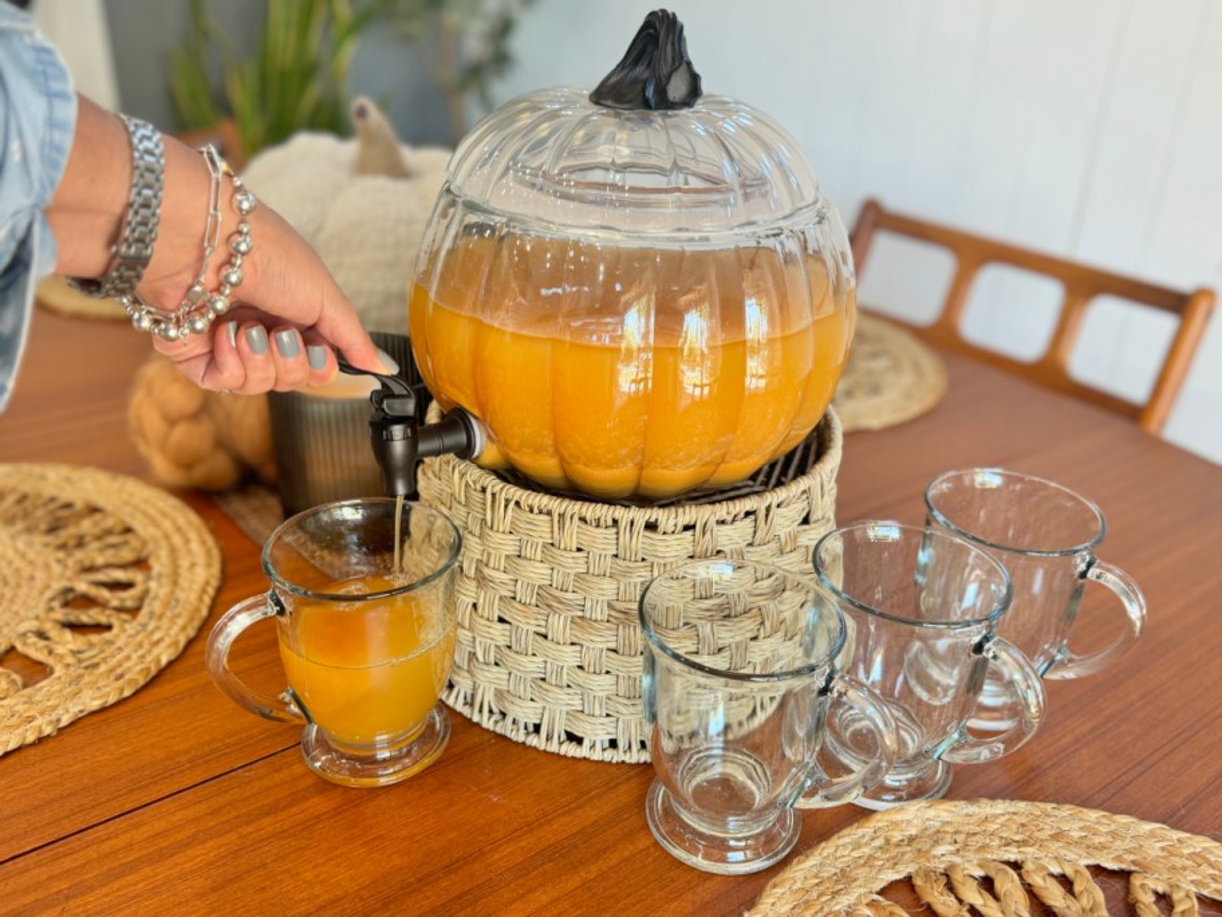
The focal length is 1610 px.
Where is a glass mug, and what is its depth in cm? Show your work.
Location: (748, 712)
Edges: (740, 562), (753, 870)
Apparent size = √((753 − 740)² + (870 − 562)²) = 308 px
Real size ≈ 15.6 cm
Depth = focal length × real size / apparent size = 1610 × 15.6 / 308 = 81.5 cm
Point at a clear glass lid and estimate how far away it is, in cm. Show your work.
Location: (635, 153)
Edges: (456, 150), (804, 161)
Apparent size = √((804 − 456)² + (161 − 150)²) = 348 px
Real size ≈ 18.6 cm
Depth = focal length × real size / apparent size = 1610 × 18.6 / 348 = 86.1 cm
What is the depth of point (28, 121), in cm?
73.2
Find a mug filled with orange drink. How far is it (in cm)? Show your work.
Location: (357, 637)
Edges: (351, 784), (359, 500)
Apparent size = √((359 − 351)² + (784 − 500)²) = 284 px
Real size ≈ 14.8 cm
Depth = focal length × real size / apparent size = 1610 × 14.8 / 284 = 83.9 cm
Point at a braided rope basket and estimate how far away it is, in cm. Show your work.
Location: (595, 589)
Edges: (450, 677), (840, 448)
Apparent size = √((840 − 450)² + (677 − 448)²) = 452 px
Real size ≈ 24.3 cm
Depth = focal length × real size / apparent size = 1610 × 24.3 / 452 = 86.6 cm
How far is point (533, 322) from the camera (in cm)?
83.2
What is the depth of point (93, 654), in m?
0.92
